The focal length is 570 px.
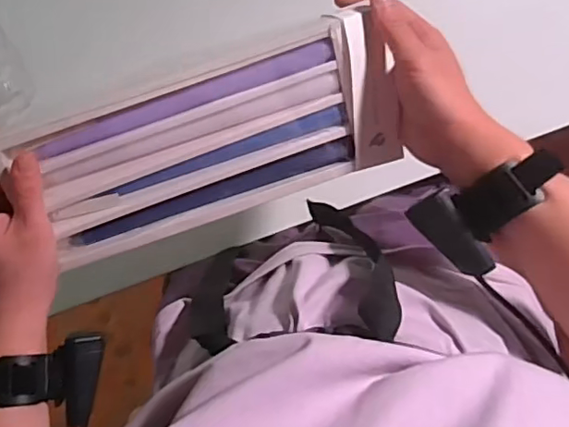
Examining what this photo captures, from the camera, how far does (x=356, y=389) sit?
0.36 metres

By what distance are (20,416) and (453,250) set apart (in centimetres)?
35.0

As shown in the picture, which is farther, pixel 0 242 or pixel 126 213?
pixel 126 213

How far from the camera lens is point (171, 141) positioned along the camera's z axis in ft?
1.51

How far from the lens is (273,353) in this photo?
0.36 meters

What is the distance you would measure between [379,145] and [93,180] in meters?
0.24

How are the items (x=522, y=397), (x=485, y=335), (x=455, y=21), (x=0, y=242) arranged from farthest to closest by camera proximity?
1. (x=455, y=21)
2. (x=485, y=335)
3. (x=0, y=242)
4. (x=522, y=397)

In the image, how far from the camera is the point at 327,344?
35.9cm

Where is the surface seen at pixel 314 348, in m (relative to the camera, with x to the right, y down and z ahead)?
(0.016, 0.080, 0.356)

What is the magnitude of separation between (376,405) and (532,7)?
592 mm

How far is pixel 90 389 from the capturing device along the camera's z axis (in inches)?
17.94

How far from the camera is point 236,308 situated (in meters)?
0.50

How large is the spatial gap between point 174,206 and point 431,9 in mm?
514

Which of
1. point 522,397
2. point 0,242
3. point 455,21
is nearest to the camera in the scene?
point 522,397

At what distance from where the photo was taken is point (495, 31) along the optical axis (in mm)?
772

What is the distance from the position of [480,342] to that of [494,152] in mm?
138

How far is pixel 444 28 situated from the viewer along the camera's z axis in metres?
0.80

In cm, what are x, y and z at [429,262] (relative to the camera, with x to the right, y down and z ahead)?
(12.4, 4.1, 53.1)

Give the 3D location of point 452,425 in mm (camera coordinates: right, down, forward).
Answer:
(90, 116, 344)

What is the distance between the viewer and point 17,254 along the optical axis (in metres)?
0.42

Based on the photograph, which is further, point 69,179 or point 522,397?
point 69,179

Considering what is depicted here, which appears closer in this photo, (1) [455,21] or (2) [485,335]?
(2) [485,335]

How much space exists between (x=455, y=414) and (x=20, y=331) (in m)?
0.31
